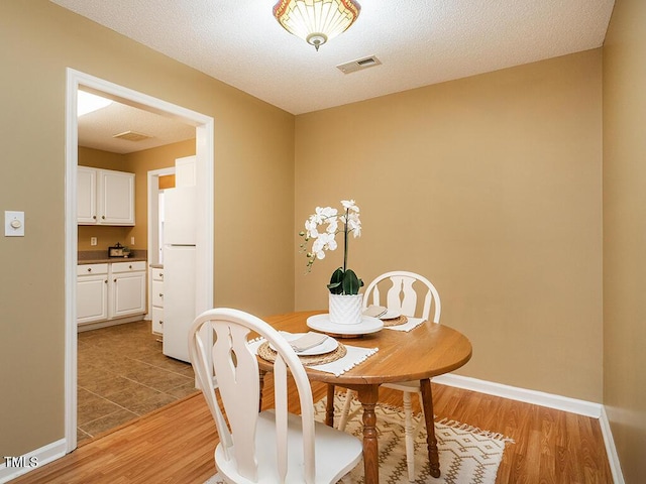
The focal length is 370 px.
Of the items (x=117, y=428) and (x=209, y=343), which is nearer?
(x=117, y=428)

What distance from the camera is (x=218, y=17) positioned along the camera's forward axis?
2.07 meters

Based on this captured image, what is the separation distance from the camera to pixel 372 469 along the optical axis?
3.88 feet

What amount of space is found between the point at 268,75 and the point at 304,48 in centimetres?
48

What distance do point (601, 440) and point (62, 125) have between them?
3.40 m

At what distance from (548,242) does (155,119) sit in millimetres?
3732

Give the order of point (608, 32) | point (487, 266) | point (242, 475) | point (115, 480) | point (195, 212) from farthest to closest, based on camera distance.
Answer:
1. point (195, 212)
2. point (487, 266)
3. point (608, 32)
4. point (115, 480)
5. point (242, 475)

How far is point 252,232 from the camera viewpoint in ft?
10.5

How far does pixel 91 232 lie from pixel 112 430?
12.2 feet

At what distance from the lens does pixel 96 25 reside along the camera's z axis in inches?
82.6

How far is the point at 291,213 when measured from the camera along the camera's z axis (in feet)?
12.0

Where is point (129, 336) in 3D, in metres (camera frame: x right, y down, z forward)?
(-2.24, 1.09, 4.29)

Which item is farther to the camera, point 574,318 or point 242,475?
point 574,318

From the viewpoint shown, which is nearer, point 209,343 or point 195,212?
point 209,343

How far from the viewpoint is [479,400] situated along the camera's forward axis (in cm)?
262

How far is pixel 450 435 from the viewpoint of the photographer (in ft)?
7.02

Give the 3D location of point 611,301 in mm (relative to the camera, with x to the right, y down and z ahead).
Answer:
(1621, 338, 2084)

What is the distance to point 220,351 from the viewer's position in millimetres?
1066

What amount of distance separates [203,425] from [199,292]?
36.6 inches

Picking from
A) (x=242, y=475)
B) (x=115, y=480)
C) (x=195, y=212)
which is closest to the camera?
(x=242, y=475)

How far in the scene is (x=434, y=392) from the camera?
2752 millimetres

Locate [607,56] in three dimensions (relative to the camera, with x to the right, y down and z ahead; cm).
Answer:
(168, -110, 220)

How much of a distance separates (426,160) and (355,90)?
2.74 ft
